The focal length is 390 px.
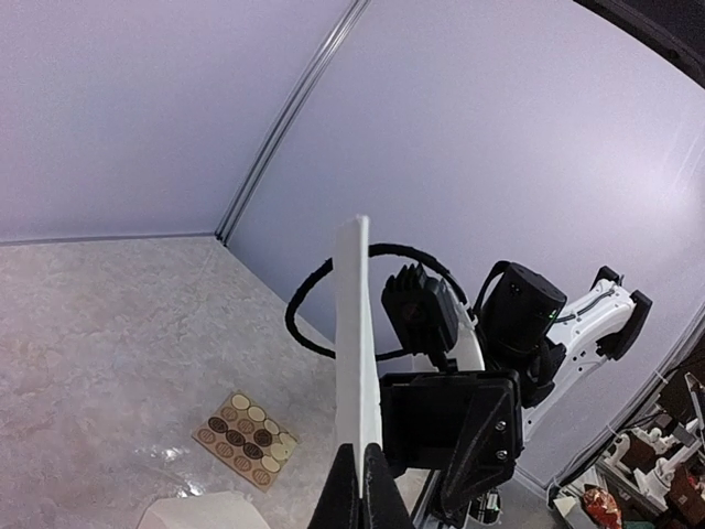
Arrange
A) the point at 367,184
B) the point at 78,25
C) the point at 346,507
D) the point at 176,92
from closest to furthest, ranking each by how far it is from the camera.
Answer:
the point at 346,507
the point at 78,25
the point at 176,92
the point at 367,184

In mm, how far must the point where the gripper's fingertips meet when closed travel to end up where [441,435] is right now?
163

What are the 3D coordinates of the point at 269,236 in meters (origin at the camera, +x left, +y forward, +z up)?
(0.210, 0.953, 0.072)

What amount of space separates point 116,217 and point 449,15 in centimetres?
82.8

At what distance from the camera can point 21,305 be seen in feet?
1.271

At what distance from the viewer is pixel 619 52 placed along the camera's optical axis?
598 mm

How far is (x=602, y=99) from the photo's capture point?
2.063 feet

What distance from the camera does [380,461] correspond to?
82mm

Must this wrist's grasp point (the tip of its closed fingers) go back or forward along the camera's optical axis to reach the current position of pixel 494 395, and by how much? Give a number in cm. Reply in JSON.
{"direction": "forward", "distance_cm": 11.2}

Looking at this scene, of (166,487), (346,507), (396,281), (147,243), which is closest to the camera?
(346,507)

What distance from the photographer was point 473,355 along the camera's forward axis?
0.243m

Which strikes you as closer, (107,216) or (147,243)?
(107,216)

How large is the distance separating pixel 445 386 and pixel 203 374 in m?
0.405

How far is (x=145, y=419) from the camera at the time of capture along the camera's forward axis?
1.291 ft

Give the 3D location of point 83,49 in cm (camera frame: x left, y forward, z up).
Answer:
(39.0, 40.5, 31.2)

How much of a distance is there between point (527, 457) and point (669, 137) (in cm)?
75.0

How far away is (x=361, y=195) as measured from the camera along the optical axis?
2.787 ft

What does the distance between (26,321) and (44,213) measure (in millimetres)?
231

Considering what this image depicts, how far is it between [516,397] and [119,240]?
2.352 feet

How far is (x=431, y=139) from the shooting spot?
77.8 cm

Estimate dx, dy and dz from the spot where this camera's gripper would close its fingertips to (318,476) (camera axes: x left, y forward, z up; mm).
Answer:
(48, 379, -235)

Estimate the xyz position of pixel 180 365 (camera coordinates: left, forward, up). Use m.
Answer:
(0.247, 0.506, -0.143)

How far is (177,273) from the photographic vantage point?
27.39 inches

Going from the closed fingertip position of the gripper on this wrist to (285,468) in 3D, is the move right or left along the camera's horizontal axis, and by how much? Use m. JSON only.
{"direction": "left", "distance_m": 0.090}

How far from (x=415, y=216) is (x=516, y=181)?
0.222m

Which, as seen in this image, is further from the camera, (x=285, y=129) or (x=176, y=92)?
(x=285, y=129)
